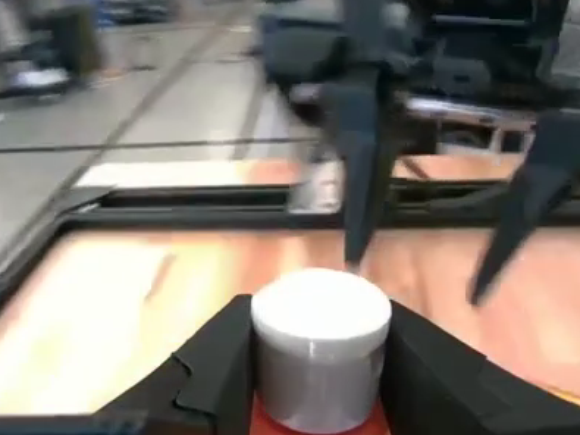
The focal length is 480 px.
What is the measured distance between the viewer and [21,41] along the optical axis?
362.9 centimetres

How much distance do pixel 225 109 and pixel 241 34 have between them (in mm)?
2053

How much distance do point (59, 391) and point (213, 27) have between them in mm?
5532

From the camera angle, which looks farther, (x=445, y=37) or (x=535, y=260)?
(x=535, y=260)

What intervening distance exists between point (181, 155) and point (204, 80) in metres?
1.374

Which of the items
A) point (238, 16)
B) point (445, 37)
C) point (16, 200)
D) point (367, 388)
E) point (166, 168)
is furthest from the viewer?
point (238, 16)

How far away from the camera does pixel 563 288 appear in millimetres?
438

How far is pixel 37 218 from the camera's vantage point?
88.09 inches

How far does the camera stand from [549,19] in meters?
0.192

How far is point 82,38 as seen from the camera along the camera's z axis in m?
3.927

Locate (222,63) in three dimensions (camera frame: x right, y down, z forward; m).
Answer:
(-0.609, -1.366, 4.266)

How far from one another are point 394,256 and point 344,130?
0.976 feet

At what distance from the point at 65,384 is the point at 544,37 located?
0.397 m

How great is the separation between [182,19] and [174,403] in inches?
244.08

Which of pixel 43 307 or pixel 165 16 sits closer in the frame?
pixel 43 307

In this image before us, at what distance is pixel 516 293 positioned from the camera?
0.436m

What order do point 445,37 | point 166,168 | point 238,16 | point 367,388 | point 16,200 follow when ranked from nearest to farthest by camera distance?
point 367,388 < point 445,37 < point 166,168 < point 16,200 < point 238,16

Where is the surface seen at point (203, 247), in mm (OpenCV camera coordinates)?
(-97, 34, 525)

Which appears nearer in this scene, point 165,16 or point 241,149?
point 241,149

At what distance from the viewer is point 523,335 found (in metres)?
0.393

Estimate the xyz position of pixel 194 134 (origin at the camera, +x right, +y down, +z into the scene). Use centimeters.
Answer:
(-59.9, -51.6, 296.5)

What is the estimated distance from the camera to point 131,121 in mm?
3236

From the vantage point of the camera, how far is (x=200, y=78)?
12.876 feet
